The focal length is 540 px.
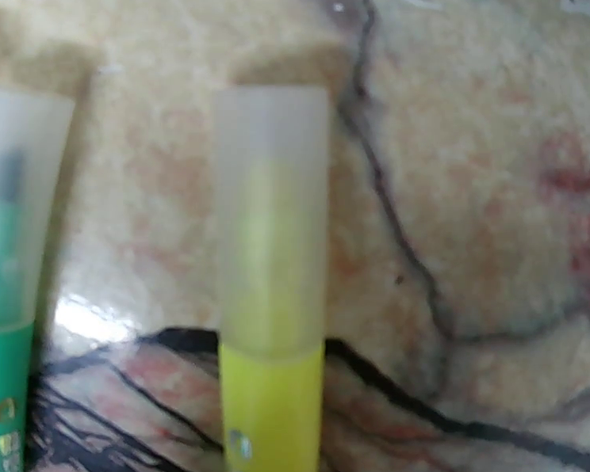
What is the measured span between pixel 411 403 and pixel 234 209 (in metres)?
0.047

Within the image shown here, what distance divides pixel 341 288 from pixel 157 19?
0.049 metres

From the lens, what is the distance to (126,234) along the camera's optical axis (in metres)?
0.079

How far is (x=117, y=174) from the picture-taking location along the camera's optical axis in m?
0.076

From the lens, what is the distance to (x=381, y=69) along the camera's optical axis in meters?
0.074

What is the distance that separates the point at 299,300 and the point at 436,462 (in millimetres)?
48

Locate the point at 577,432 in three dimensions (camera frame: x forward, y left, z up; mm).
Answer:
(92, -58, -40)

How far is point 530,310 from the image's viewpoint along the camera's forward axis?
8.4cm

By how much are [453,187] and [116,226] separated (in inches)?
2.03

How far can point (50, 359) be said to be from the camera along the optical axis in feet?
0.276

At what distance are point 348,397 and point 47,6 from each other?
80mm

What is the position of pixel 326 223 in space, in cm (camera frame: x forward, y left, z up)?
(7.2, -0.4, 0.2)

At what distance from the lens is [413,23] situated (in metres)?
0.072

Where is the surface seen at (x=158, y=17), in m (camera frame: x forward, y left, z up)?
(0.071, 0.020, 0.032)

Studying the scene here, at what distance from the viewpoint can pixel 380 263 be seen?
8.1 centimetres

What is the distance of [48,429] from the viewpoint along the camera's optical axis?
88mm

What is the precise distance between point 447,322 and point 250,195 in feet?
0.131

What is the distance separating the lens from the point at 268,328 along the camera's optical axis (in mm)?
70
